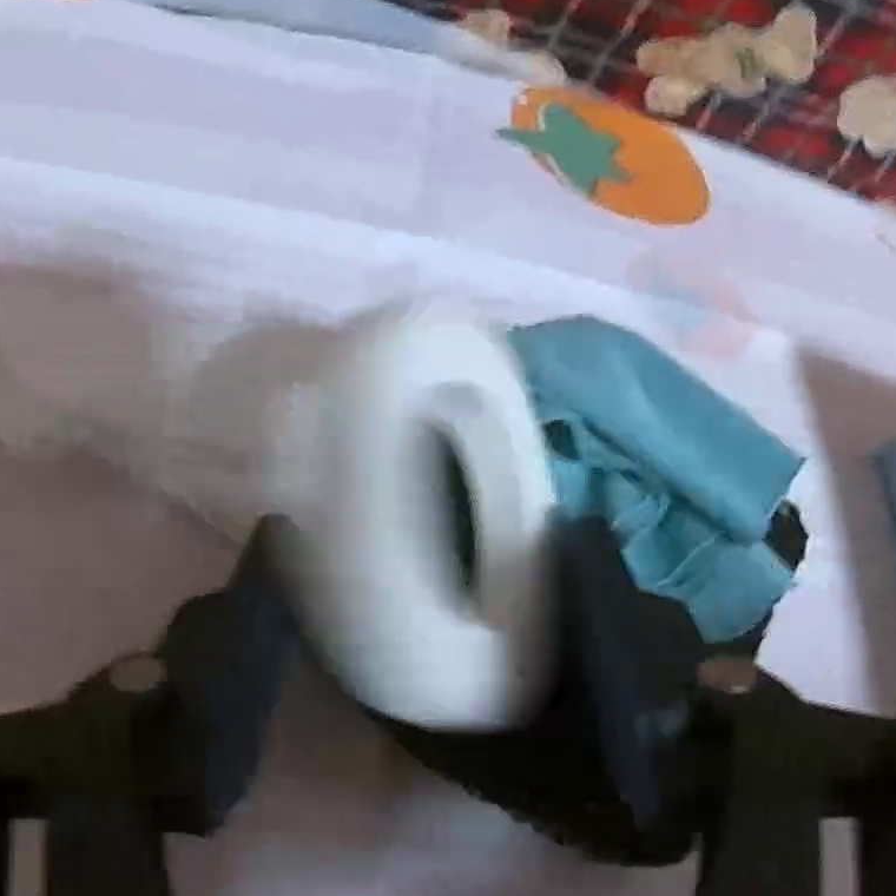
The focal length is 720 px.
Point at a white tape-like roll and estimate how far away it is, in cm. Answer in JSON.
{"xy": [427, 649], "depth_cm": 9.8}
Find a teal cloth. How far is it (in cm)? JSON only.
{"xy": [650, 452], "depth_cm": 12.4}
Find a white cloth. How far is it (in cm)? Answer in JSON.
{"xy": [204, 190], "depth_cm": 19.5}
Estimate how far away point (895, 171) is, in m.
0.311
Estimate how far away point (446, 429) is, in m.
0.112
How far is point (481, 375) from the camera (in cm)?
11.3
